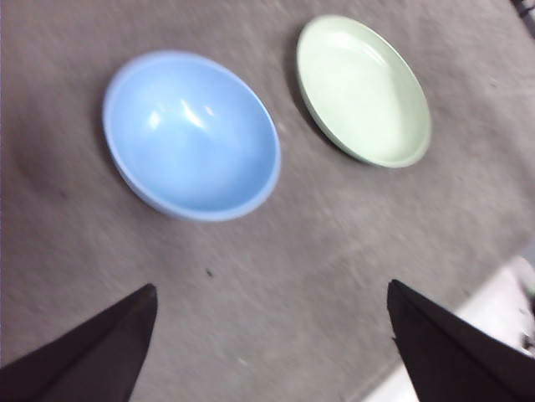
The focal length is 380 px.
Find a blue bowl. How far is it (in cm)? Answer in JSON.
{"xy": [191, 136], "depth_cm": 33.7}
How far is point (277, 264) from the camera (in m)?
0.349
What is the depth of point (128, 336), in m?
0.102
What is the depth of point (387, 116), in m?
0.497
